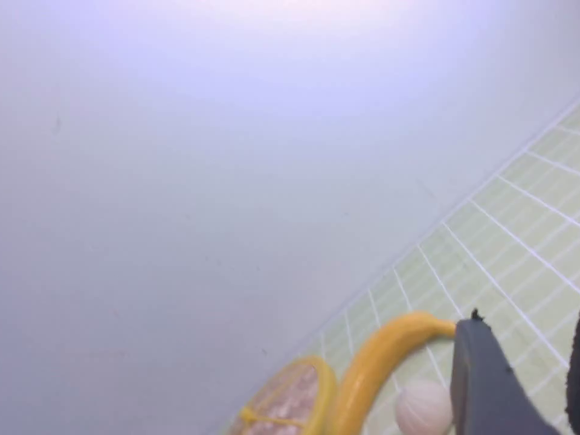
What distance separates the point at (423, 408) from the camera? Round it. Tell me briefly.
Depth: 47 centimeters.
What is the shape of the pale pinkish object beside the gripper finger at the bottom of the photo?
The visible part of the pale pinkish object is rounded.
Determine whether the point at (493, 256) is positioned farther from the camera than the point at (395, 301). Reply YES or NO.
NO
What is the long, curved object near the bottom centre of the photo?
It appears to be a banana.
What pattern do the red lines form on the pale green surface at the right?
The lines are white, not red, and form a grid.
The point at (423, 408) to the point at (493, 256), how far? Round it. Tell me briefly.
roughly 22 centimeters
